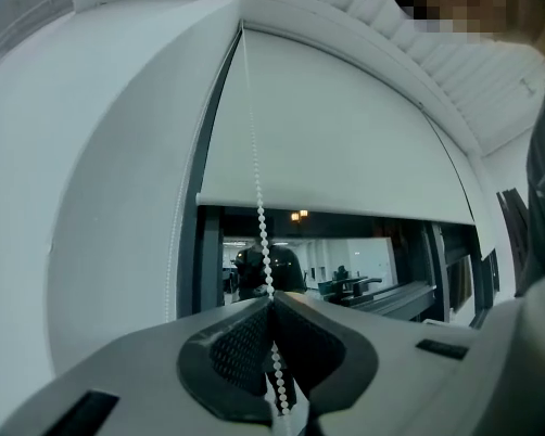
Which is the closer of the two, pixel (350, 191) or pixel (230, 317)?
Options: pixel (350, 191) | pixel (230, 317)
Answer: pixel (230, 317)
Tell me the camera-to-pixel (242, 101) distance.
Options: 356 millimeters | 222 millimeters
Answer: 356 millimeters
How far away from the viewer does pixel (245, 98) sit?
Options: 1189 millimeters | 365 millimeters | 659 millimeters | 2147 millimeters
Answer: 365 millimeters
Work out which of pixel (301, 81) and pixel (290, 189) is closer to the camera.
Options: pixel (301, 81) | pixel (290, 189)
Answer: pixel (290, 189)
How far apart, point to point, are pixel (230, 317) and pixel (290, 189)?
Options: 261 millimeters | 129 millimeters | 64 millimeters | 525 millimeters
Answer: 261 millimeters
